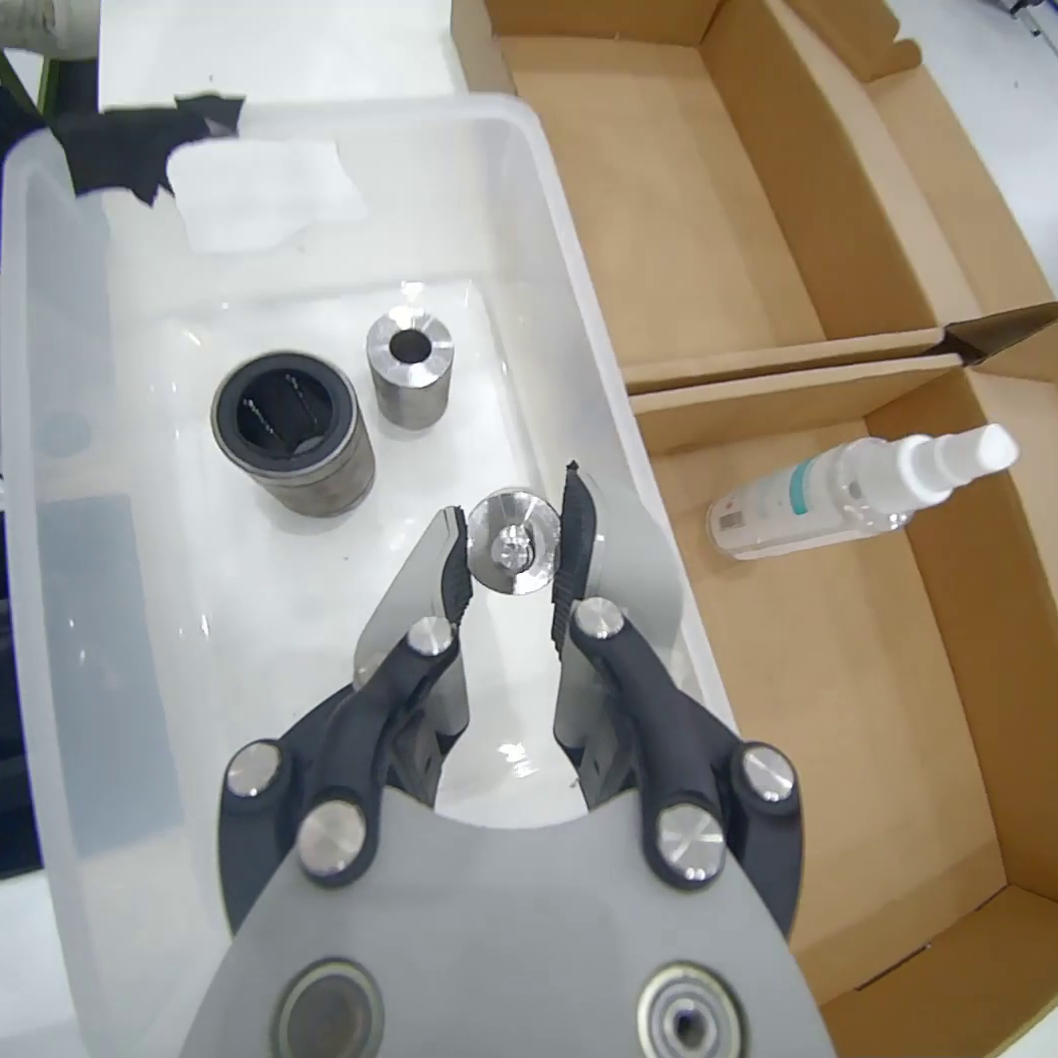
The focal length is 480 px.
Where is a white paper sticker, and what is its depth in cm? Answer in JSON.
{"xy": [257, 201], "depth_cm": 19.6}
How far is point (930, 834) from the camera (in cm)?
25.7
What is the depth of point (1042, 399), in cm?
31.0
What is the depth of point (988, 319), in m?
0.245
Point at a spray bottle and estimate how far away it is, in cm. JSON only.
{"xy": [840, 490], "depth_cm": 18.4}
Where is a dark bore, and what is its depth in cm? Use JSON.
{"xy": [411, 347], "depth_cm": 21.5}
